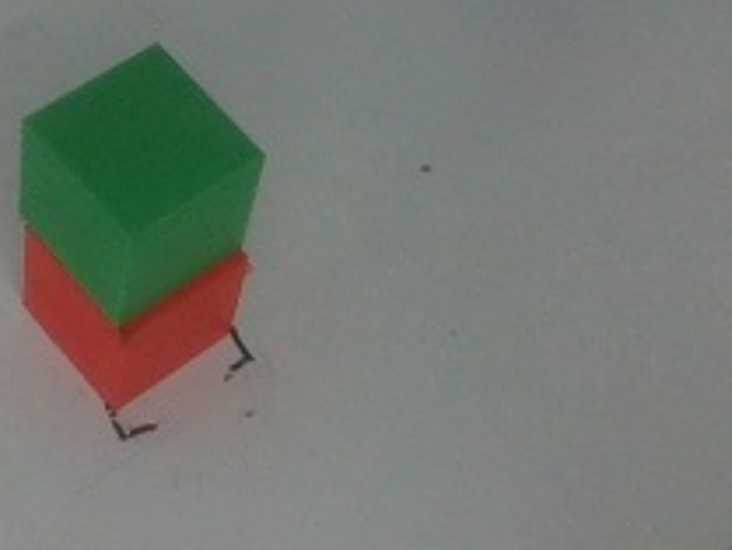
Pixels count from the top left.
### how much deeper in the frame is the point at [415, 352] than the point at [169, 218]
By about 111 mm.

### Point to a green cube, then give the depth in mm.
[141, 155], 431 mm

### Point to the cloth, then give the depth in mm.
I can't tell, because I don't see any cloth.

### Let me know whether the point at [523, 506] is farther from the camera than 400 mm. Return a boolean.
True

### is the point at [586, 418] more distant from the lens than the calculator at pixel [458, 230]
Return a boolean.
This image doesn't seem to have a calculator in it.

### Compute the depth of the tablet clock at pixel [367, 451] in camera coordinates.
I can't see the tablet clock here.

